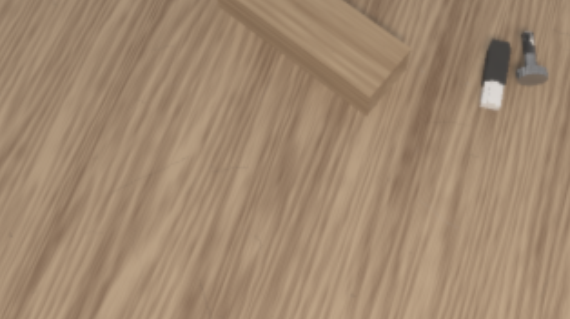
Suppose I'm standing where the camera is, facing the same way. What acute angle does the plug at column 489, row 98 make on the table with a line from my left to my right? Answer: 76°
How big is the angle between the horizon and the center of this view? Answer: 72°
